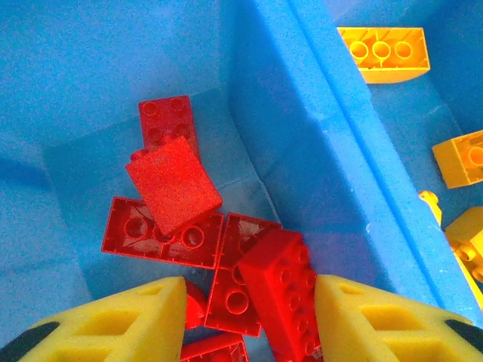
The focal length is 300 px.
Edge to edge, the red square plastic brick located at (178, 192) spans 0.031 metres.
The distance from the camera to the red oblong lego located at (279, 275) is 0.138 metres.
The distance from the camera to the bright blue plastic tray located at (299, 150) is 0.116 metres.
